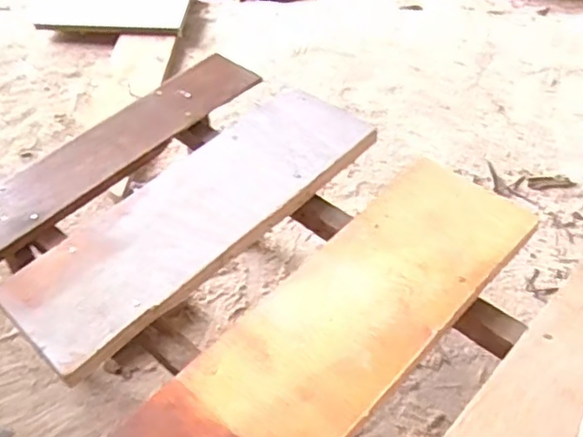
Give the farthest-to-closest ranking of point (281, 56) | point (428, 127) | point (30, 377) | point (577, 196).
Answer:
point (281, 56), point (428, 127), point (577, 196), point (30, 377)

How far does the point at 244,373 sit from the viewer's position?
1.398 ft

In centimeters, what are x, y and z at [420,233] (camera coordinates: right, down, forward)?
(10.4, 1.2, 50.1)

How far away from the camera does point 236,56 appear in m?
1.045

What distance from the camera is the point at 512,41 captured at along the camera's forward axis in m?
1.072

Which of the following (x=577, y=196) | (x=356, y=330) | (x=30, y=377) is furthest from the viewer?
(x=577, y=196)

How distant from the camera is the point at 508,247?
494 mm

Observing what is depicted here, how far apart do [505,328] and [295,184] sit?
0.688ft

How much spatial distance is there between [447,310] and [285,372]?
5.11 inches

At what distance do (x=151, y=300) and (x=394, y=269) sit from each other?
0.624 ft

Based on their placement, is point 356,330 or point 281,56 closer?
point 356,330

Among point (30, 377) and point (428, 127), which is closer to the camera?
point (30, 377)

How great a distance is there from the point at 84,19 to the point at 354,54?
549 mm

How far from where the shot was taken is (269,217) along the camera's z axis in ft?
1.729

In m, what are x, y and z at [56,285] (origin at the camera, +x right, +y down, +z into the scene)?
(-0.190, 0.054, 0.480)

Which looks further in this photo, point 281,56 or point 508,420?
point 281,56

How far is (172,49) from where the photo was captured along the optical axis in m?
1.046

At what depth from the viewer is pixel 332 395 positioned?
1.362 feet

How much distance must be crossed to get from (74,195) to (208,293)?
0.246 metres

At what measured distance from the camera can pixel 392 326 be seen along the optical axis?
0.450 m

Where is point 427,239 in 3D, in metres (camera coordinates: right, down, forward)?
(0.109, 0.017, 0.497)

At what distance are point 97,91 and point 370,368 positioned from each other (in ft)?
2.414

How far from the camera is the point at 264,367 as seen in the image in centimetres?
42.8
